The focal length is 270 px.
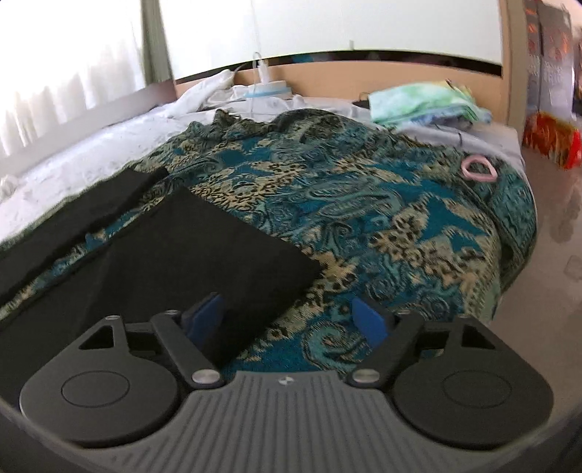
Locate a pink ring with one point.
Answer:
(478, 169)

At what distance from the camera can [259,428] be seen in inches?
1.64

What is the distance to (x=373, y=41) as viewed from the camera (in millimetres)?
527

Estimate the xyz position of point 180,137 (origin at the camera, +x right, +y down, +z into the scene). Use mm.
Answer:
(-228, -204, 512)

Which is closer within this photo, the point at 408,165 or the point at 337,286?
the point at 337,286

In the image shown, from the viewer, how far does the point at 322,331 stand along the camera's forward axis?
0.147m

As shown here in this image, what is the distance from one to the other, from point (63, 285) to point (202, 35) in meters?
1.162

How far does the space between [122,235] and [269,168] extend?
18.3 cm

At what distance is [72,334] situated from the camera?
0.495 ft

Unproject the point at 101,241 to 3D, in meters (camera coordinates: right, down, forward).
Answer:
(-0.214, 0.006, 0.258)

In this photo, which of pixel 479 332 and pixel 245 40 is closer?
pixel 479 332

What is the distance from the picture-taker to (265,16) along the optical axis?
67.3 centimetres

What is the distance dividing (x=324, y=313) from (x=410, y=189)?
0.151 metres

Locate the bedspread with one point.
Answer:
[383,217]

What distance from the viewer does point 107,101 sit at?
1.151 meters

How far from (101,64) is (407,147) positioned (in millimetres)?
1629

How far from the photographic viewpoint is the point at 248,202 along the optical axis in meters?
0.261

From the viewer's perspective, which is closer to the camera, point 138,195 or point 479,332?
point 479,332

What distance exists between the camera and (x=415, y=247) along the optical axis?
0.593 feet
